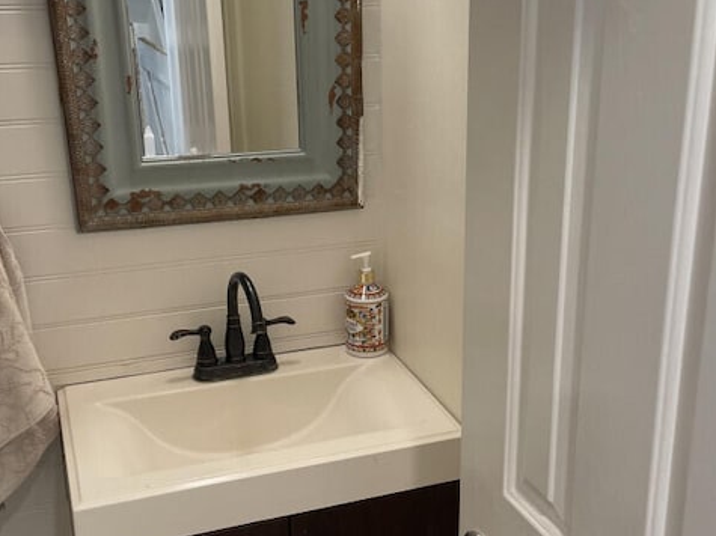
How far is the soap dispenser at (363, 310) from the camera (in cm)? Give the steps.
Edge pixels: (365, 252), (367, 356)
Physical span ≈ 20.0 cm
Span in the image = √((367 - 365)² + (356 - 252)²) = 104 px
Focal length ≈ 960 px
Distance = focal length · physical span / span in the image = 960 · 20.0 / 104 = 184.6 cm
